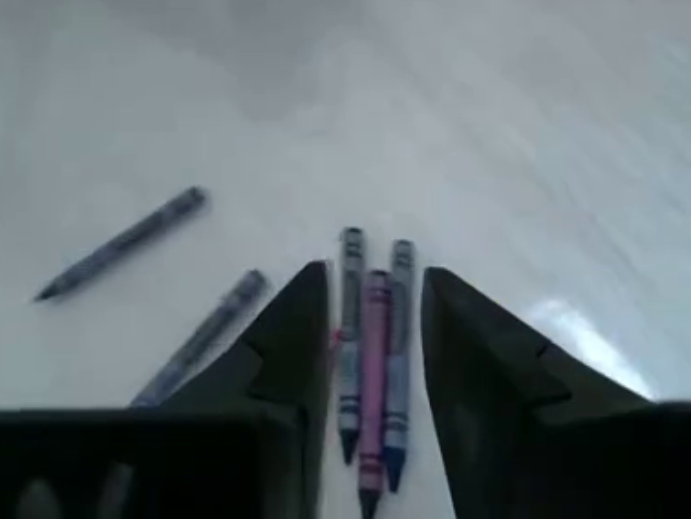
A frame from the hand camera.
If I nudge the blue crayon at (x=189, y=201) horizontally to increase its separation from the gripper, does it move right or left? Left.
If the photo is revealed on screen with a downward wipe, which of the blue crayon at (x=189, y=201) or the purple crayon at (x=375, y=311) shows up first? The blue crayon.
